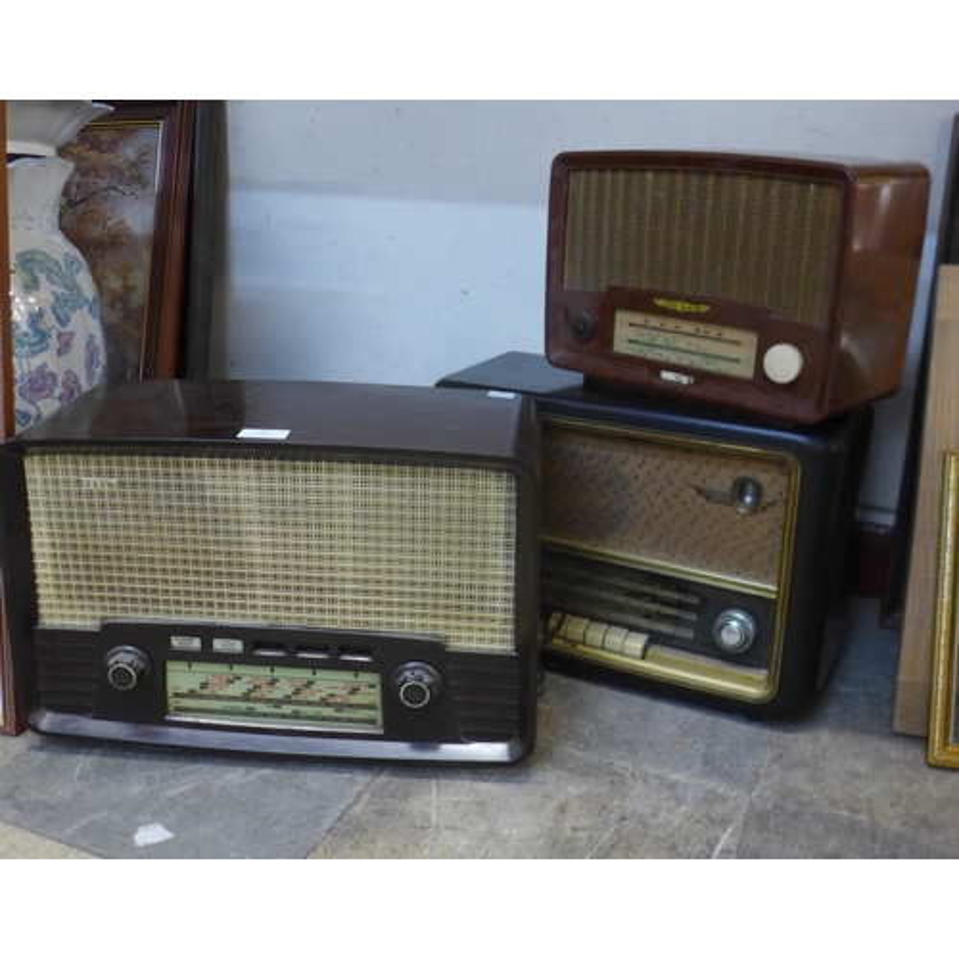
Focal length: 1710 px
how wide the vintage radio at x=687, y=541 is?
around 1.7 ft
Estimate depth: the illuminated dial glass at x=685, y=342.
around 6.1 ft
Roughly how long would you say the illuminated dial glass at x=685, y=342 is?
around 0.5 ft
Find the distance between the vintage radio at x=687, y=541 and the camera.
around 6.3 ft
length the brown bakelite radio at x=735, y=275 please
around 1.3 ft
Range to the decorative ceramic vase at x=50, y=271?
around 6.5 ft
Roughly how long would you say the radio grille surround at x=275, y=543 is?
around 1.6 ft
